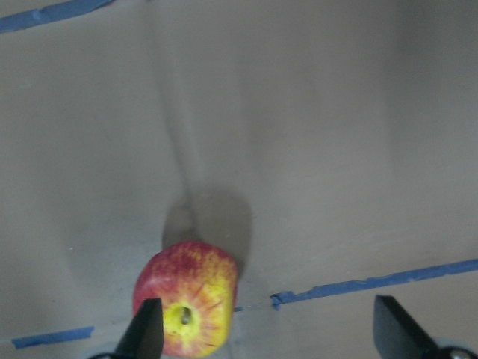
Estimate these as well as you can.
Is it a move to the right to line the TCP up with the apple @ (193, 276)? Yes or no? no
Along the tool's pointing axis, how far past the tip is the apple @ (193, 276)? About 5.3 centimetres along the axis.
